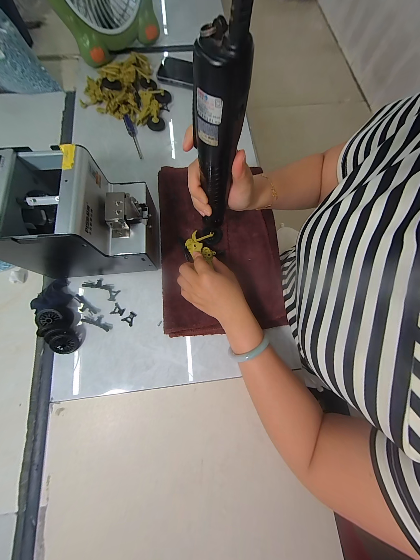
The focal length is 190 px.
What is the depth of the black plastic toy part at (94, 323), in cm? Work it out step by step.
Edges: (82, 317), (112, 327)
Actual span: about 5.4 cm
Span in the image = sqrt((112 - 82)^2 + (327 - 317)^2) = 32 px
Depth = focal length * actual span / span in the image = 190 * 5.4 / 32 = 32.1 cm
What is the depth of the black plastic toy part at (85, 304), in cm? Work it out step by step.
Edges: (74, 295), (96, 314)
Actual span: about 5.0 cm
Span in the image = sqrt((96 - 74)^2 + (314 - 295)^2) = 29 px
Depth = focal length * actual span / span in the image = 190 * 5.0 / 29 = 32.8 cm
